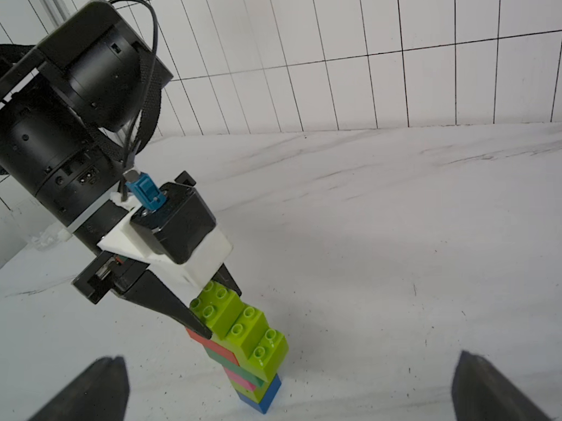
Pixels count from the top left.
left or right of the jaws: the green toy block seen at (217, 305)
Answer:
left
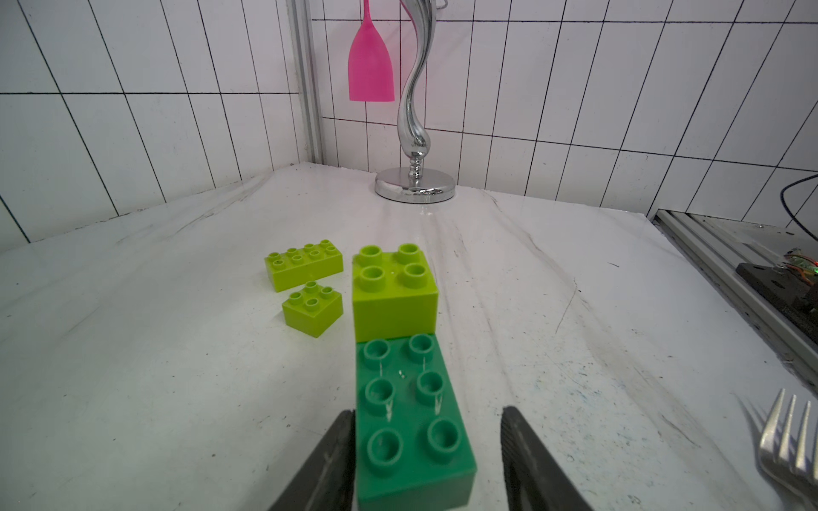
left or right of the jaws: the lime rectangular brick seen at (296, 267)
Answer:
left
